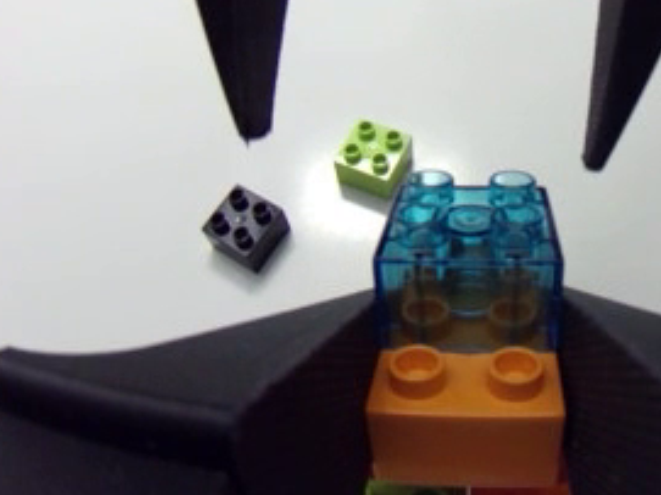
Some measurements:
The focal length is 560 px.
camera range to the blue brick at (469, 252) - 0.096 meters
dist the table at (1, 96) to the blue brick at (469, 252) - 0.424 meters
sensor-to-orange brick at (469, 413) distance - 0.085 meters
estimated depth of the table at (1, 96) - 0.379 meters
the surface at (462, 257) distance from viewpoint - 0.095 meters
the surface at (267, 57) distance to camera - 0.112 meters
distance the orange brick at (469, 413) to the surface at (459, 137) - 0.239 meters
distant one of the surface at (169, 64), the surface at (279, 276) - The surface at (169, 64)
